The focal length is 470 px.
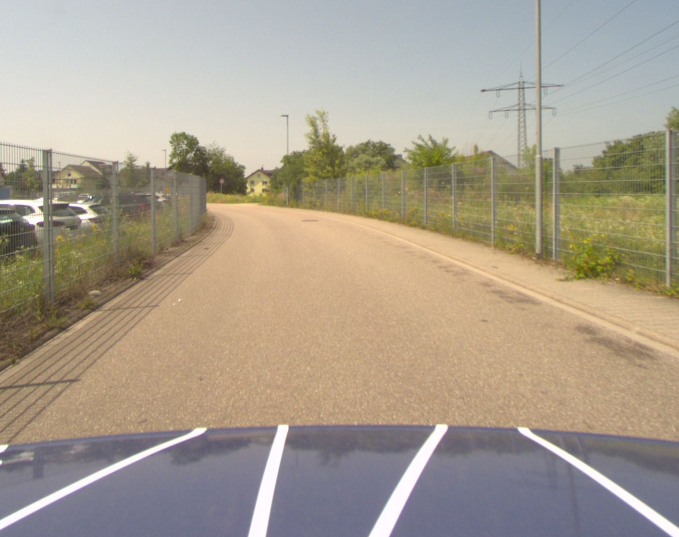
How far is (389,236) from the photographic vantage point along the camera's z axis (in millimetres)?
15339

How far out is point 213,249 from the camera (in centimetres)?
1292

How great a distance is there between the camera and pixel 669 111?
1589 inches

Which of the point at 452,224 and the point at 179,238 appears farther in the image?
the point at 452,224

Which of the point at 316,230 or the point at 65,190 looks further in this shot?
the point at 316,230

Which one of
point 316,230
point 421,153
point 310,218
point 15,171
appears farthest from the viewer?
point 421,153

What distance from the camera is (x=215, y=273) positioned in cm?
944

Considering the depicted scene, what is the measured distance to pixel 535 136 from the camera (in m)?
8.88

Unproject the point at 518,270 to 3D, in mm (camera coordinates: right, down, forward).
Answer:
(3207, -13, 9133)

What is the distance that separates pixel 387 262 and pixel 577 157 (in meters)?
4.08

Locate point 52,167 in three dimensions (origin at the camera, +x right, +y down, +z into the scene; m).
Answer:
(-3.78, -1.30, 5.65)

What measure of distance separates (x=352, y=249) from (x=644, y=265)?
6178mm

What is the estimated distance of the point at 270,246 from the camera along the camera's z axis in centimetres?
1337

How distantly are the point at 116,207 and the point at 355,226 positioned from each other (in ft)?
40.1

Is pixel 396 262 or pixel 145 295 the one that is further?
pixel 396 262

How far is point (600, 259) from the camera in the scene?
832 cm

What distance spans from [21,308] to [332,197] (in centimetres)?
2470

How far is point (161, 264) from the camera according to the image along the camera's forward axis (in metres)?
10.3

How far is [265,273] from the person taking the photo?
9.27m

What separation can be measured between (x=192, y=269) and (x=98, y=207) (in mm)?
2972

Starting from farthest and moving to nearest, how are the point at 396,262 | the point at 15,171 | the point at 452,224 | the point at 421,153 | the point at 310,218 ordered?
the point at 421,153 > the point at 310,218 > the point at 452,224 > the point at 396,262 > the point at 15,171

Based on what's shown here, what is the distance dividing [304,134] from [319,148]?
1517mm

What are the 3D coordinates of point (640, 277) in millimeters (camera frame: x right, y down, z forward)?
(4169, 73, 7259)
